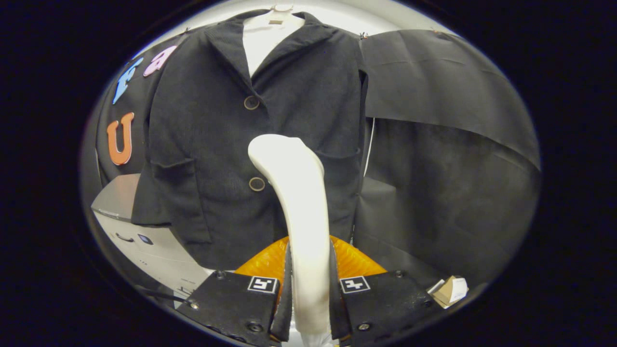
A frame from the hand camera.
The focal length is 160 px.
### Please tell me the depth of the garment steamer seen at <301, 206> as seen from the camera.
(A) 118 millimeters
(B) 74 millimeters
(A)

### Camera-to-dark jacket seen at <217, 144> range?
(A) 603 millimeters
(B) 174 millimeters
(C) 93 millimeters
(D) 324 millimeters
(B)

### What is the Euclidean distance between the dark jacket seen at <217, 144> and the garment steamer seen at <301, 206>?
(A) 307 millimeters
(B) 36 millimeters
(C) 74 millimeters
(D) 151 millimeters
(D)

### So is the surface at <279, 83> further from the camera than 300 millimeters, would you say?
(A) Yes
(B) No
(B)

